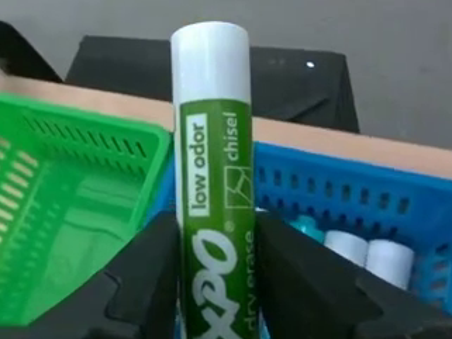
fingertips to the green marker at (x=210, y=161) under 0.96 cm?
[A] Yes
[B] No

[B] No

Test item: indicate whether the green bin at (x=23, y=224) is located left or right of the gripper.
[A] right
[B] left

[B] left

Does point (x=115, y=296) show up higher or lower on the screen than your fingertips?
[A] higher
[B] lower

[B] lower

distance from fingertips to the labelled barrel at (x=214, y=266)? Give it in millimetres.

20 mm

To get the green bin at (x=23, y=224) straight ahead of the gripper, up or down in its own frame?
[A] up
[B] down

[B] down

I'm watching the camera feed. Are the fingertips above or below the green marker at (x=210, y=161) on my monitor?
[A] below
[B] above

[A] below

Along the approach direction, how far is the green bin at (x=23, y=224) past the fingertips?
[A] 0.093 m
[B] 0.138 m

[B] 0.138 m

